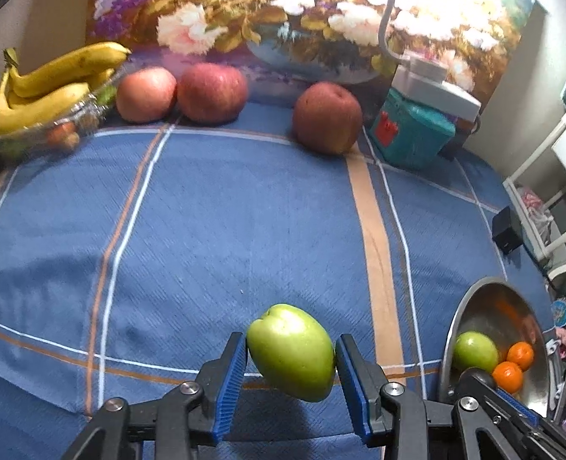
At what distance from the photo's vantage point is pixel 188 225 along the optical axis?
0.19m

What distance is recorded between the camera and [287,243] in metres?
0.20

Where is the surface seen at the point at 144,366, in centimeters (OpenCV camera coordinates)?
(-8.8, 8.1, 12.8)

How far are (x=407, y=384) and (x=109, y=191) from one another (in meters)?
0.29

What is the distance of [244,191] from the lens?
0.22 meters

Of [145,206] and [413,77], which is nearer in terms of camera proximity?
[145,206]

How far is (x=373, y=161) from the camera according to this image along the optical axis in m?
0.29

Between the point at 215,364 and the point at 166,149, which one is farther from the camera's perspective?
the point at 166,149

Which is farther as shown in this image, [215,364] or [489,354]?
[489,354]

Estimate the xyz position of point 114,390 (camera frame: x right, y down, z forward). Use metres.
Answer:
(-0.107, 0.095, 0.113)

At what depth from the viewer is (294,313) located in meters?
0.11

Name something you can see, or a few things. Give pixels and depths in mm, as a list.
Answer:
- green fruit (292, 351): 100 mm

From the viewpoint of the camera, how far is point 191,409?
0.06m

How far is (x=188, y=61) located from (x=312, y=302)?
0.31 metres

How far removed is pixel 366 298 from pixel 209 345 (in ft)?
0.39

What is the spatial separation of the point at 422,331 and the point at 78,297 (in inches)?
10.69

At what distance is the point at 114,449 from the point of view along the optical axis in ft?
0.12

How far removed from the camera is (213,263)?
177 millimetres
